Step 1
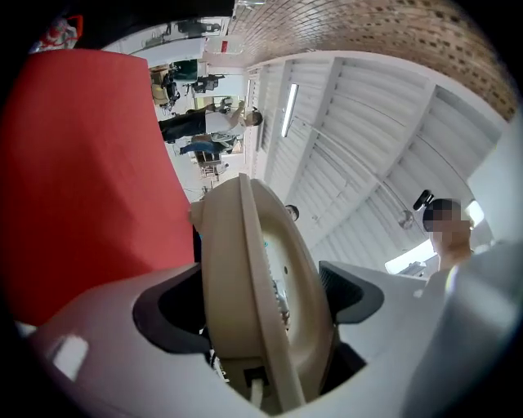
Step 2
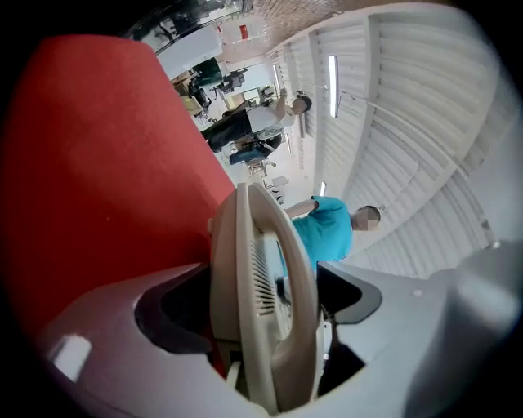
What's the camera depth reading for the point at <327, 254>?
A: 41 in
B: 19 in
A: 41 in
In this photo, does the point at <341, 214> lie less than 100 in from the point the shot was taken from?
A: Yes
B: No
A: Yes
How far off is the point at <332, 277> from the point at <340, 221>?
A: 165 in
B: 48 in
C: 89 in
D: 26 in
B: 48 in
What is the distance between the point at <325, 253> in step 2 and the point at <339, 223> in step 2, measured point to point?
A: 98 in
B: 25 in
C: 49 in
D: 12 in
D: 12 in
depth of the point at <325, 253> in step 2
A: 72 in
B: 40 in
B: 40 in
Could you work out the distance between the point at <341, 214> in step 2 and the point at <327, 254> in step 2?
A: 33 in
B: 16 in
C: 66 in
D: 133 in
B: 16 in
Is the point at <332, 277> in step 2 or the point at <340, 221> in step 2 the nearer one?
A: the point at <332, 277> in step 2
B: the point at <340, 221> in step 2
A: the point at <332, 277> in step 2
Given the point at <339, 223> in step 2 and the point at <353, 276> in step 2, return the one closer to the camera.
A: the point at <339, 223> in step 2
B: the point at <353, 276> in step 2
B: the point at <353, 276> in step 2
